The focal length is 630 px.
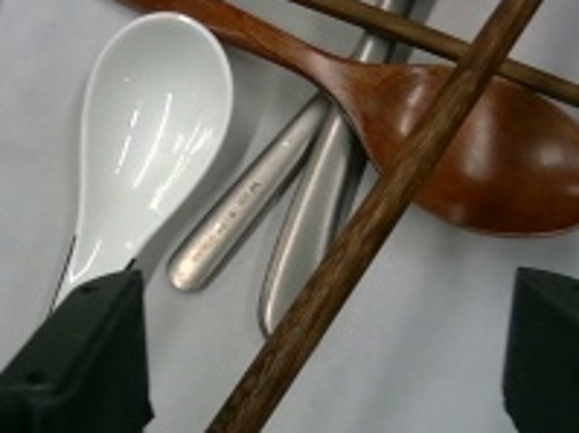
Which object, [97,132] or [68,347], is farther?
[97,132]

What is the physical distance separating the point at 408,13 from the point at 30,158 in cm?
12.2

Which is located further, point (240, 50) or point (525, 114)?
point (240, 50)

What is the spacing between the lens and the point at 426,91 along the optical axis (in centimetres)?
17.4

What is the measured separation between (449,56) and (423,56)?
2.5 cm

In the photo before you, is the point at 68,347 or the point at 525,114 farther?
the point at 525,114

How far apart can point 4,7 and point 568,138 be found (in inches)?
6.87

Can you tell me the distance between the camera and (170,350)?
17.9 cm

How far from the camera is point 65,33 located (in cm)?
20.4

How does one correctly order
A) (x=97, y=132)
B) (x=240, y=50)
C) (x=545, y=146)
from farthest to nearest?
1. (x=240, y=50)
2. (x=97, y=132)
3. (x=545, y=146)

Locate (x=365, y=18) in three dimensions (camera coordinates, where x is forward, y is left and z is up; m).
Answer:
(0.182, -0.021, 0.055)

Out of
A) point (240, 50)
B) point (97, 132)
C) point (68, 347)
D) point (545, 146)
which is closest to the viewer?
point (68, 347)

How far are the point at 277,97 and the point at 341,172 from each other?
0.034 meters

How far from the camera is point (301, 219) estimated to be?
0.598 feet

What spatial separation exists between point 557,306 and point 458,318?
3.79 inches

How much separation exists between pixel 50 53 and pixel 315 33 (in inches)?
3.30

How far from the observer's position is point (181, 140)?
182 mm

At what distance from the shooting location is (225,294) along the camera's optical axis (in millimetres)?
183

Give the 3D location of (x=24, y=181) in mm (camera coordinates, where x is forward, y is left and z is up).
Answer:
(192, 81, 11)

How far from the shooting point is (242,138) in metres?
0.195

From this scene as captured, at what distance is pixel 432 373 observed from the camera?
177 mm

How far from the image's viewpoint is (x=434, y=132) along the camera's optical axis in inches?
4.47

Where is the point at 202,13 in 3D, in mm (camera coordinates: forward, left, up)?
(193, 26, 60)
